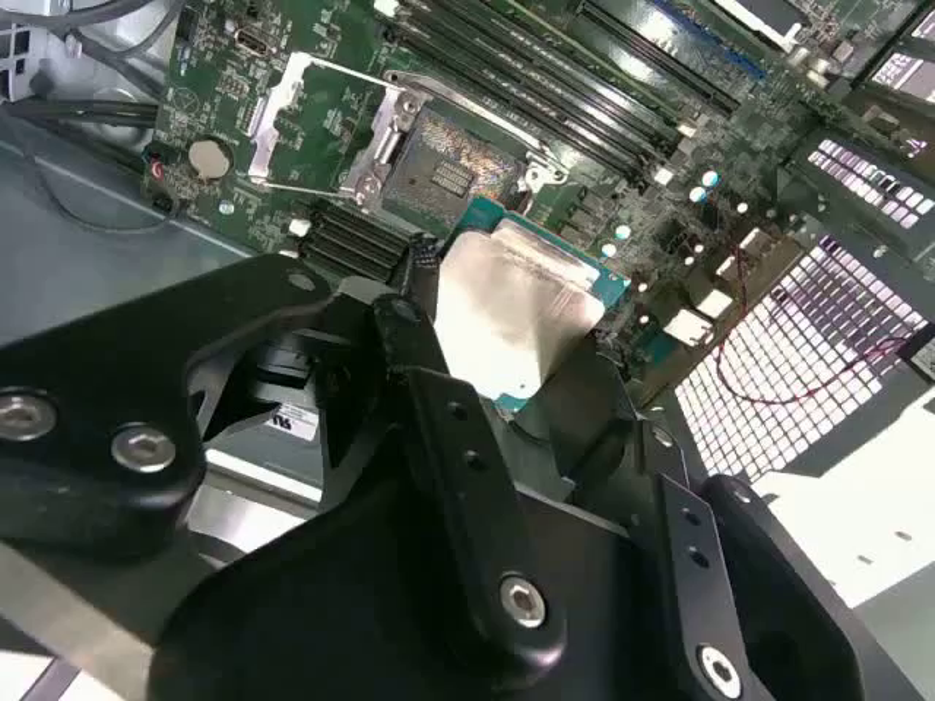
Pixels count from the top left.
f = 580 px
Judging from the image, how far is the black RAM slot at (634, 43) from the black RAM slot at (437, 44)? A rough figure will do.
3 in

